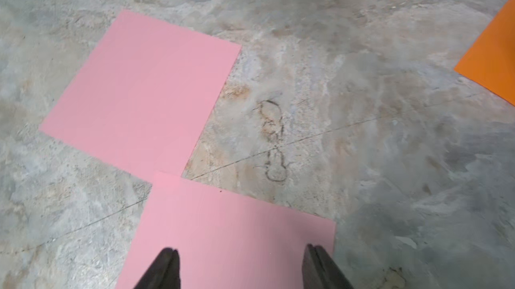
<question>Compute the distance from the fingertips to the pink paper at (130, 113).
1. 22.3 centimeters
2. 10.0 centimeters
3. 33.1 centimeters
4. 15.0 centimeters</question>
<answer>4. 15.0 centimeters</answer>
